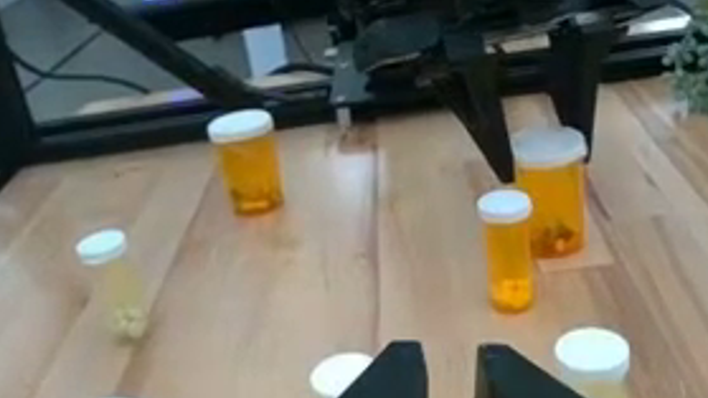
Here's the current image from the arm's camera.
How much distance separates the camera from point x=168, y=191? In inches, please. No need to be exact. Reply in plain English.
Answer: Close to 26 inches.
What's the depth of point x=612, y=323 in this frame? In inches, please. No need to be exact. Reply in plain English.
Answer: 16 inches from the camera.
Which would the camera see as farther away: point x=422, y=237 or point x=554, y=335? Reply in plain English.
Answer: That would be point x=422, y=237.
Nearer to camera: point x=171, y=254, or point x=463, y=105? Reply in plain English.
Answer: I'd say point x=463, y=105.
